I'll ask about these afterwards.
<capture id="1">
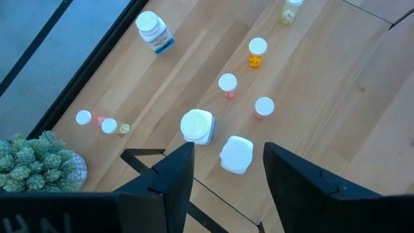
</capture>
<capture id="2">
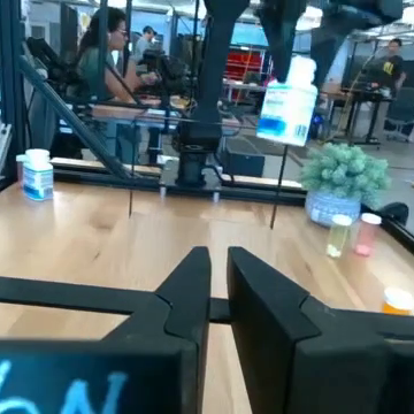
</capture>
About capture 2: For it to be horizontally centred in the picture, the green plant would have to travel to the left.
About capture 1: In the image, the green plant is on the left.
